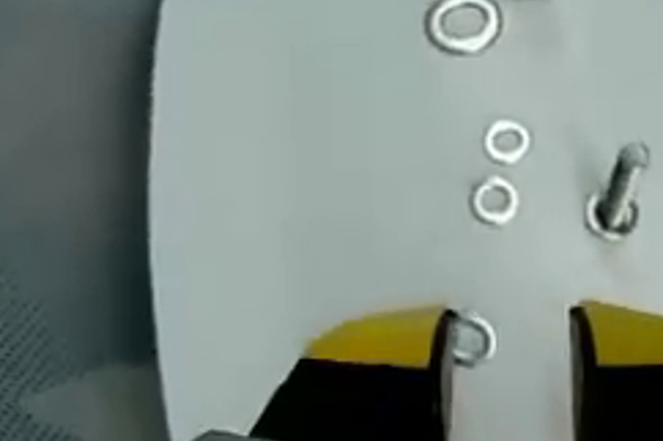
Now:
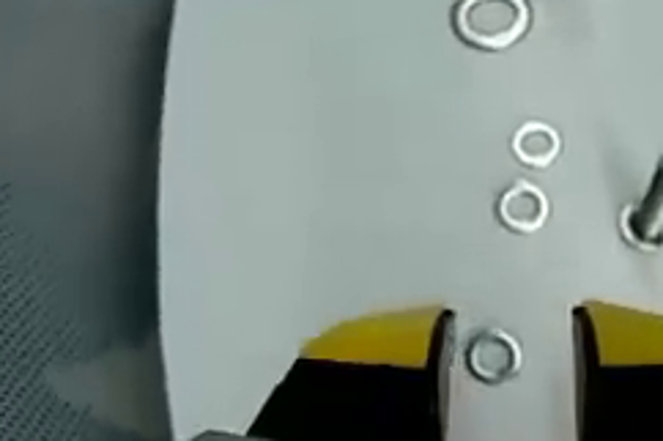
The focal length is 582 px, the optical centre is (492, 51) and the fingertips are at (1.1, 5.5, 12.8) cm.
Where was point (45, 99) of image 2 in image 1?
[37, 110]
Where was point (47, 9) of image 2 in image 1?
[38, 21]
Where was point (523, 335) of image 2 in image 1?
[497, 321]
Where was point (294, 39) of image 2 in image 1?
[276, 47]
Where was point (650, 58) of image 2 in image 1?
[615, 61]
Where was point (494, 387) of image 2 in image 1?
[471, 370]
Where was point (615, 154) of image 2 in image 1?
[582, 152]
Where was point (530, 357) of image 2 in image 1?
[513, 348]
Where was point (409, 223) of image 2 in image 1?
[389, 218]
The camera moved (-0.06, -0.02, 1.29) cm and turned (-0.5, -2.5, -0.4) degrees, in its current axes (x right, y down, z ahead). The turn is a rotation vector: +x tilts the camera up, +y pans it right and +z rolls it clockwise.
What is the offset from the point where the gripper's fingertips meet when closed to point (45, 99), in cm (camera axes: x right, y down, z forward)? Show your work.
In image 1: (37, 110)
Lens distortion: too large to triangulate
Estimated depth ≈ 21.5 cm
Right of the camera ≈ -21.2 cm
Down from the camera ≈ 2.3 cm
Offset = (right, down, depth) − fingertips = (-21.2, 2.3, 21.5) − (1.1, 5.5, 12.8) = (-22.3, -3.2, 8.7) cm
Between the fingers? no
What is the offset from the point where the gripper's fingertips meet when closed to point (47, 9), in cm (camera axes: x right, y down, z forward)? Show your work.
In image 1: (38, 21)
Lens distortion: too large to triangulate
Estimated depth ≈ 22.8 cm
Right of the camera ≈ -22.3 cm
Down from the camera ≈ -2.1 cm
Offset = (right, down, depth) − fingertips = (-22.3, -2.1, 22.8) − (1.1, 5.5, 12.8) = (-23.4, -7.6, 10.0) cm
Between the fingers? no
